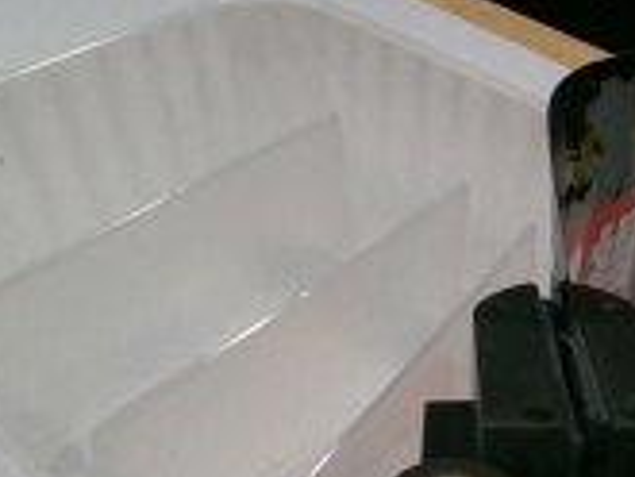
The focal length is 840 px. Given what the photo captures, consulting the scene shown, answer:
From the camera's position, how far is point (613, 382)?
0.264ft

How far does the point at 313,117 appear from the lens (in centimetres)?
28.6

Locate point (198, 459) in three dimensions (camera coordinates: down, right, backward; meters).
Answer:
(0.056, -0.029, -0.214)

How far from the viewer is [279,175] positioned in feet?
0.879

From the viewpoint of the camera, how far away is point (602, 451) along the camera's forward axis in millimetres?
74

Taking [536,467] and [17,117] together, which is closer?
[536,467]

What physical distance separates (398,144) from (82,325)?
10.7cm

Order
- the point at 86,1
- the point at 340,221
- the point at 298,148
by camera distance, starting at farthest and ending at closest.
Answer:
the point at 86,1 → the point at 340,221 → the point at 298,148

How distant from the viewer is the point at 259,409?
8.70 inches

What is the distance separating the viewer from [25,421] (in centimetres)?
24.0

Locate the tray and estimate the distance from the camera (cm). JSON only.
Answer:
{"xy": [55, 159], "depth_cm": 25.5}

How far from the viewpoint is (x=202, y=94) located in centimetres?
27.6

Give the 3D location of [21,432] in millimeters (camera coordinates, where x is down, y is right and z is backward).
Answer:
(49, -72, -223)

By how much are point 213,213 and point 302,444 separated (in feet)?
0.239

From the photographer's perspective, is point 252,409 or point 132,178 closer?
point 252,409

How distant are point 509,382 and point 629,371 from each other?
1.3 centimetres

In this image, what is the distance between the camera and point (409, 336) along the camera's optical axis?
259 mm

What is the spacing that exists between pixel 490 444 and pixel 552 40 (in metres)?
0.426
